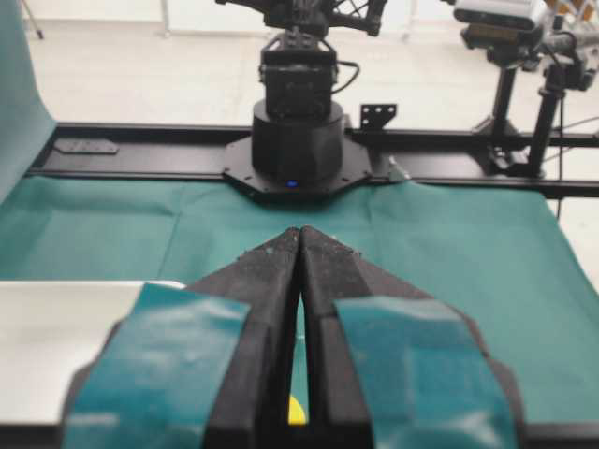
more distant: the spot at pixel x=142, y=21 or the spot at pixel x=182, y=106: the spot at pixel x=142, y=21
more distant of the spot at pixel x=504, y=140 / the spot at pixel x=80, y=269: the spot at pixel x=504, y=140
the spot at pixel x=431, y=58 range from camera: 382.6 cm
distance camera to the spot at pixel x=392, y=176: 81.6 cm
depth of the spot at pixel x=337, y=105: 83.4 cm
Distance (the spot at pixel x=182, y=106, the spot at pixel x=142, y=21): 175.1 cm
